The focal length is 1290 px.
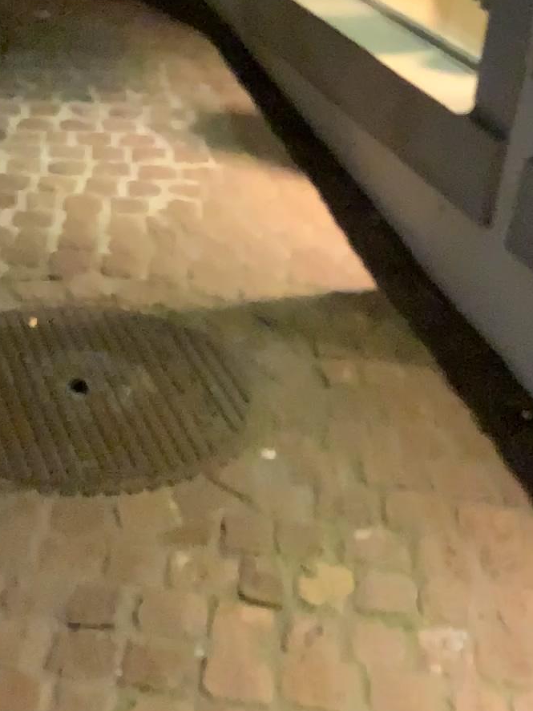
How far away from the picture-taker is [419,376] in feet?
8.42

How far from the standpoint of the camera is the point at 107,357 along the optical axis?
2.52 metres

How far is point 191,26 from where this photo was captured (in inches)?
184

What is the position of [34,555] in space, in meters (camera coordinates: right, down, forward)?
(-0.36, 0.31, 1.95)

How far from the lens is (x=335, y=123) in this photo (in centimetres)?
345

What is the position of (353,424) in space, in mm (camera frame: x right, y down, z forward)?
(158, 126, 2383)

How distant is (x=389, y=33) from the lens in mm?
3393

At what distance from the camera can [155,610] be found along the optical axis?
73.3 inches

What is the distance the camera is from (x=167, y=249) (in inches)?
117

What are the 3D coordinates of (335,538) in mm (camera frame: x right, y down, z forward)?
(110, 291, 2062)

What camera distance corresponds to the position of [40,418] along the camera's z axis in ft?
7.56

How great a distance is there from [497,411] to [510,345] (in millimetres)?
168

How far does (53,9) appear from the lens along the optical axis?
4.66 m
